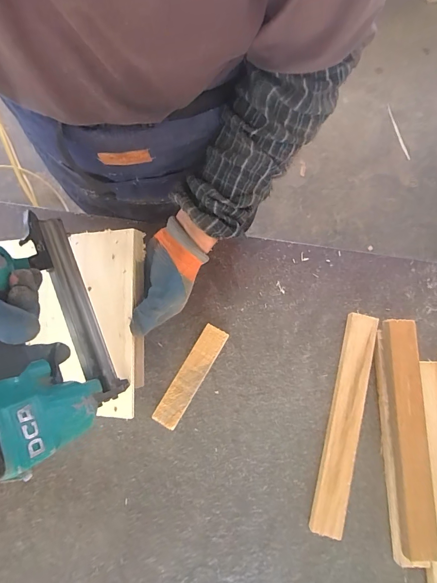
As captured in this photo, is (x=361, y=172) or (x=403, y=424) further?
(x=361, y=172)

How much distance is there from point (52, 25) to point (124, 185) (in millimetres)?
227

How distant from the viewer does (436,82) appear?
58.18 inches

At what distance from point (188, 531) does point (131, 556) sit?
0.272ft

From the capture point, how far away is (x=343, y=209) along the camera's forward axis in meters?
1.379

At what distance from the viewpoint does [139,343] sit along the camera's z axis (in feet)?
1.294

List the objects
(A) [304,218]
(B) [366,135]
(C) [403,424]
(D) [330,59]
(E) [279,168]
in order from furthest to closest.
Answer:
(B) [366,135] > (A) [304,218] > (C) [403,424] > (E) [279,168] > (D) [330,59]

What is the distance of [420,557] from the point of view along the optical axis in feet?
1.261

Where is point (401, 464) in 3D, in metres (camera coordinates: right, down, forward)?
(0.243, 0.230, 0.415)

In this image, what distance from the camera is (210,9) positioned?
22.9 centimetres

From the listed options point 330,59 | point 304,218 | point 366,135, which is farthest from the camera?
point 366,135

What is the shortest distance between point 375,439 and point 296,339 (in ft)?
0.584

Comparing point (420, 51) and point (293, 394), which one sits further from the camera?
point (420, 51)

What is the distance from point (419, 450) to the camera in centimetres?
41.7

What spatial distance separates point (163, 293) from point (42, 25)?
243 mm

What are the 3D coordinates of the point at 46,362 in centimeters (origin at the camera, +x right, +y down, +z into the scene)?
(-16.1, 6.7, 30.0)

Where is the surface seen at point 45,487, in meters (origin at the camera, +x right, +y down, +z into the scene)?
(-0.245, 0.278, 0.451)

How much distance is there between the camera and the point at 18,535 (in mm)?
437

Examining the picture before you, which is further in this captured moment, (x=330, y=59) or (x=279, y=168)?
(x=279, y=168)

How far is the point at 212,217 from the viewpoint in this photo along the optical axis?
35.9cm

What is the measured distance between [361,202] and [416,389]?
1141mm

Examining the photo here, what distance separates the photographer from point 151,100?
0.986ft

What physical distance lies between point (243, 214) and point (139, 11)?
0.213m
